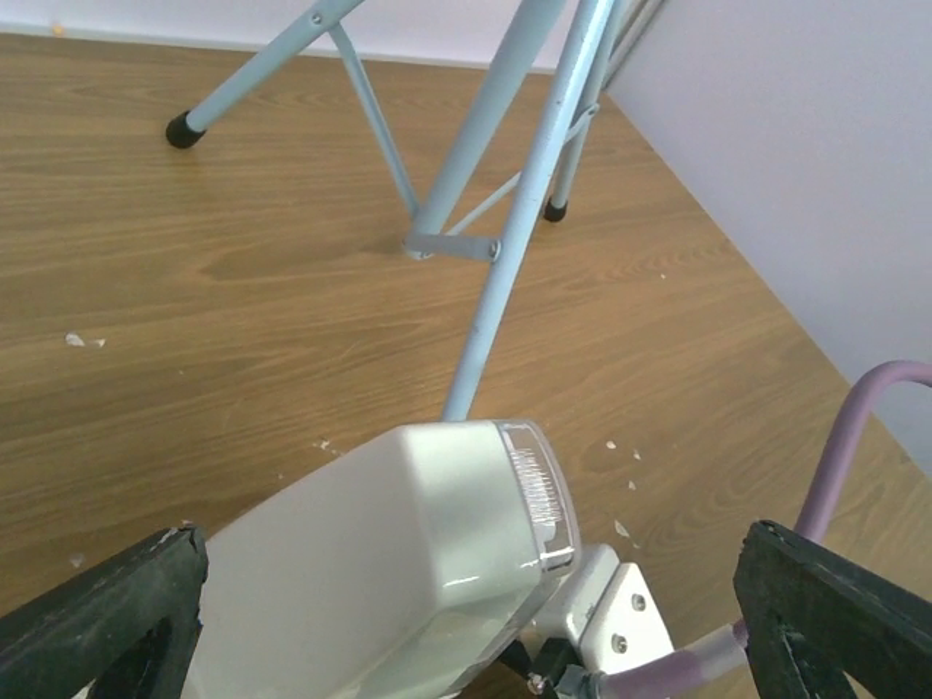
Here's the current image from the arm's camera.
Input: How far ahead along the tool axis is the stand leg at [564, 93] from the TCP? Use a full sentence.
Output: Projected onto the approach axis, the distance from the fingertips to the stand leg at [564, 93] comes to 18.4 centimeters.
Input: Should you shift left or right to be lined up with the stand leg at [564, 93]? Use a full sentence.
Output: In the photo, the stand leg at [564, 93] is found to the right of the gripper.
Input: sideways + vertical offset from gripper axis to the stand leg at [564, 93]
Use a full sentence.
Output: To line the gripper up with the stand leg at [564, 93] in its own frame, it should move 4.0 centimeters to the right and 6.8 centimeters up.
